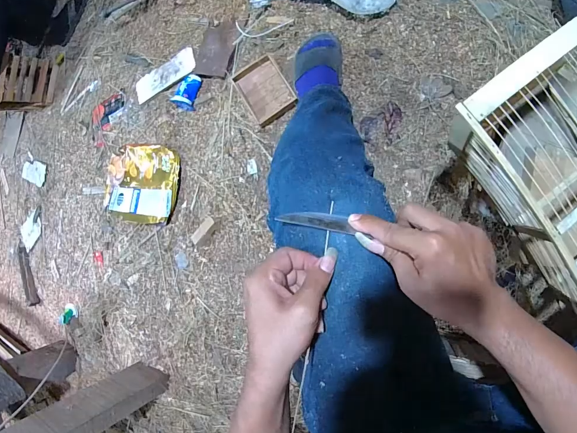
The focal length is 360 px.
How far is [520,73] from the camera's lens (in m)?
0.304

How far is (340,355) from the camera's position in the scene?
358 mm

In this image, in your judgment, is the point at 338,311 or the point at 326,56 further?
the point at 326,56

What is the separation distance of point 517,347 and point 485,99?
24.5 cm

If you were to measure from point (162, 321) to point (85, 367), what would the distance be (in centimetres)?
44.5

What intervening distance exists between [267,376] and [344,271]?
126 mm

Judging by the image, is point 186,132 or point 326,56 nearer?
point 326,56

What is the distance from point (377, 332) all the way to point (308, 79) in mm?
572

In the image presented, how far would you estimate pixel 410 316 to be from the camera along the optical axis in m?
0.388

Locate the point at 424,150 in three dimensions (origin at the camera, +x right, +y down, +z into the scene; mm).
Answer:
(296, -153, 761)

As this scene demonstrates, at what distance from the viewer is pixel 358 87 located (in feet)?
2.665

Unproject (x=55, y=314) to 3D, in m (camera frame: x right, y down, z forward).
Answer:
(-0.938, 0.333, 1.182)

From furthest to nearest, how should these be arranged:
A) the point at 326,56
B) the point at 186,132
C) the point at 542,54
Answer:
1. the point at 186,132
2. the point at 326,56
3. the point at 542,54

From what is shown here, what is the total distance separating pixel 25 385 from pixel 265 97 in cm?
109.7

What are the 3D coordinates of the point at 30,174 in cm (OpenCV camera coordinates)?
(-112.2, -23.1, 127.2)

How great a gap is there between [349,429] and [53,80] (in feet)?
5.397

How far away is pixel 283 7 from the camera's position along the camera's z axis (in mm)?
824

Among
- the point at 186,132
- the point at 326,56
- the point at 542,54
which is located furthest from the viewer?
the point at 186,132

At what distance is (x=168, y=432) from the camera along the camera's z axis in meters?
0.946

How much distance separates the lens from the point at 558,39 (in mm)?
281

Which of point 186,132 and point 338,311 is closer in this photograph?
point 338,311

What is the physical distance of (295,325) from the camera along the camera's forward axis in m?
0.311

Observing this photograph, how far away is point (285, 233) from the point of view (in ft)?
1.241
